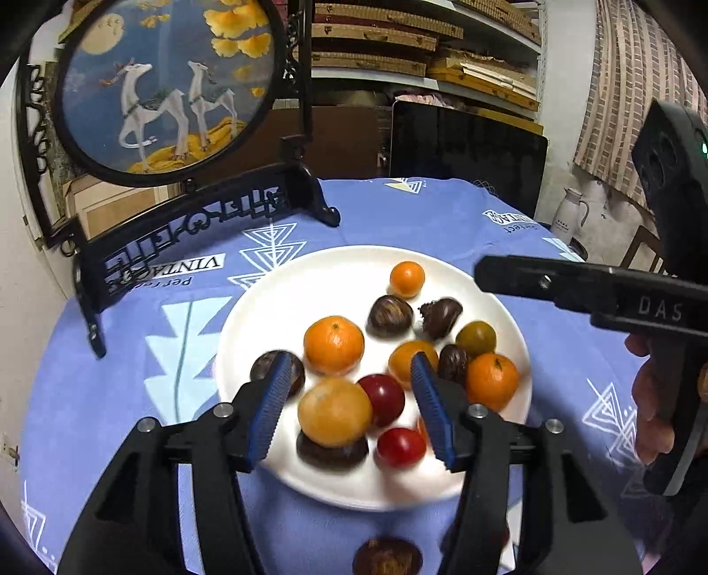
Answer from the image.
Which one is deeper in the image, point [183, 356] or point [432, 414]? The farther one is point [183, 356].
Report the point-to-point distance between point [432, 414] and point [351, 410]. Roughly 0.059 meters in a straight line.
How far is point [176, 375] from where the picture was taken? 0.199 meters or so.
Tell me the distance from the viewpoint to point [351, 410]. Somewhere near 0.133 meters.
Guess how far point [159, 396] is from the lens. About 0.181 meters.
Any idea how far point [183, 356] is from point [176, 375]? My estimate is 0.022 meters.
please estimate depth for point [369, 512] Depth: 0.134 meters.
